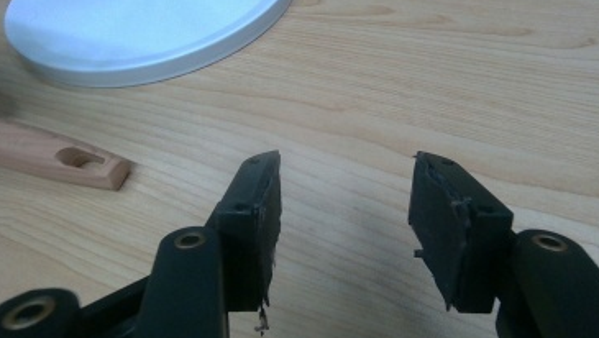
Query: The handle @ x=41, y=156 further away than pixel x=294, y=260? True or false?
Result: True.
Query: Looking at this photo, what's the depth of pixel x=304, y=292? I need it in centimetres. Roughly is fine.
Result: About 14 centimetres.
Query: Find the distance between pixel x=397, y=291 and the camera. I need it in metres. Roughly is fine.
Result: About 0.13 metres.
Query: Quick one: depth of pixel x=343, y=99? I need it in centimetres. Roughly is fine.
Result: About 19 centimetres.
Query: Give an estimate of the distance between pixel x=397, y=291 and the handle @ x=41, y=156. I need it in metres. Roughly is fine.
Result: About 0.17 metres.
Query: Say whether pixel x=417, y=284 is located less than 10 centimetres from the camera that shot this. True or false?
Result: False.
